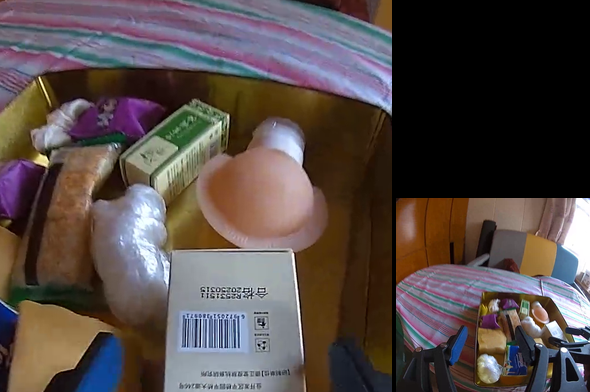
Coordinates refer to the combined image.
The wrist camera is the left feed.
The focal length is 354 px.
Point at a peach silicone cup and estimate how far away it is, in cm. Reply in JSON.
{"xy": [260, 198], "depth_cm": 18.0}
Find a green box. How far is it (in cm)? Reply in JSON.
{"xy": [175, 147], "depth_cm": 19.9}
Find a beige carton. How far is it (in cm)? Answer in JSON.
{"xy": [236, 374], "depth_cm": 11.3}
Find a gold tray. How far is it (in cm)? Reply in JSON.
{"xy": [390, 243], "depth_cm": 16.6}
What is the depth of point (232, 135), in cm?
25.7
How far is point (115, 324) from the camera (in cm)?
18.3
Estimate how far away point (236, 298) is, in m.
0.129
